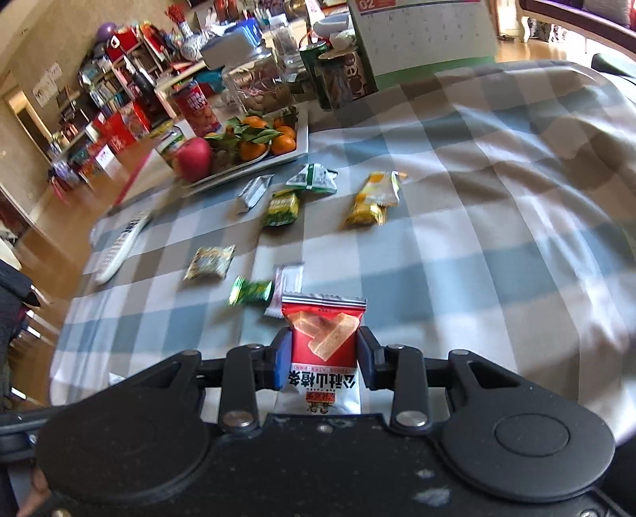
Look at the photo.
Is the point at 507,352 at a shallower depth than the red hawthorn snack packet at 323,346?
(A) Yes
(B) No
B
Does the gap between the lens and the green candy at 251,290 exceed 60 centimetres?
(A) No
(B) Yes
A
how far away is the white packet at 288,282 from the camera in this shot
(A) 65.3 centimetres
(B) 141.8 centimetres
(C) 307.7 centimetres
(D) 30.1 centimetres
D
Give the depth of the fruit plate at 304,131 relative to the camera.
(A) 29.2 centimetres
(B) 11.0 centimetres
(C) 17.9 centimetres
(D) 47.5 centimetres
D
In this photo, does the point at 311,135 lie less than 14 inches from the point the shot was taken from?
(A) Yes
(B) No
B
